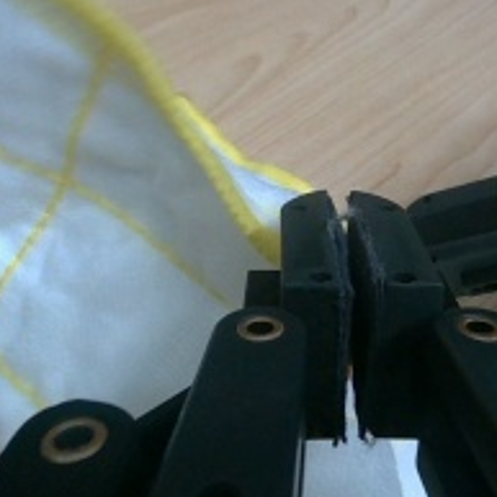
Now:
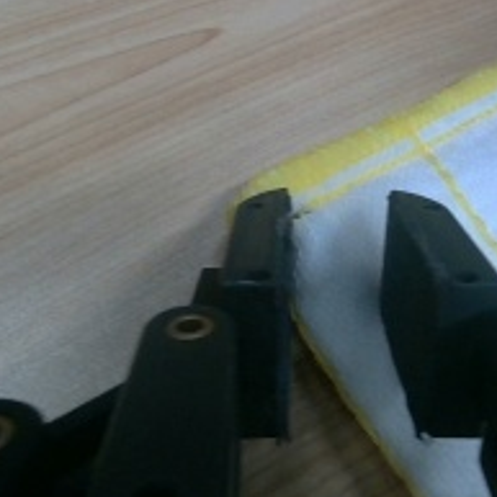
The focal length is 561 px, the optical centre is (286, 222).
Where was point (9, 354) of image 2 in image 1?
out of view
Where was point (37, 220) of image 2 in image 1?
out of view
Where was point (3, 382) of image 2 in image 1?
out of view
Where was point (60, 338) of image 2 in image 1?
out of view
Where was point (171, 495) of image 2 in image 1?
on the gripper
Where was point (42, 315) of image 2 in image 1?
out of view
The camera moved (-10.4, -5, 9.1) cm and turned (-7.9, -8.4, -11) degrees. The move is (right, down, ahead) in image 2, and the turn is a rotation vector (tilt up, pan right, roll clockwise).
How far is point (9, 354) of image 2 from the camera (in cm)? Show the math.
In image 1: out of view, so can't triangulate
Depth by eye ≈ 9.8 cm
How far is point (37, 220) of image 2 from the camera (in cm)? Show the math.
In image 1: out of view, so can't triangulate
Depth by eye ≈ 11.0 cm
